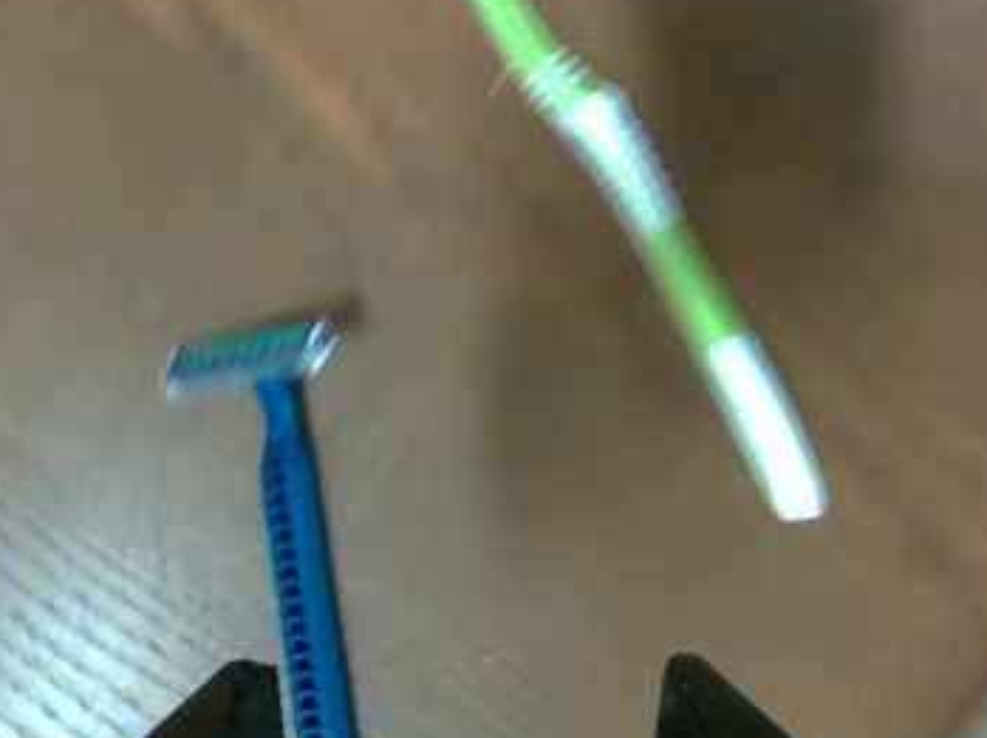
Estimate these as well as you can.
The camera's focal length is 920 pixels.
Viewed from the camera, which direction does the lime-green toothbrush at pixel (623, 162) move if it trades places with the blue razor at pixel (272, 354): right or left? Left
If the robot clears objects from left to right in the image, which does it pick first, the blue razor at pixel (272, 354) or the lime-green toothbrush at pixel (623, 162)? The blue razor
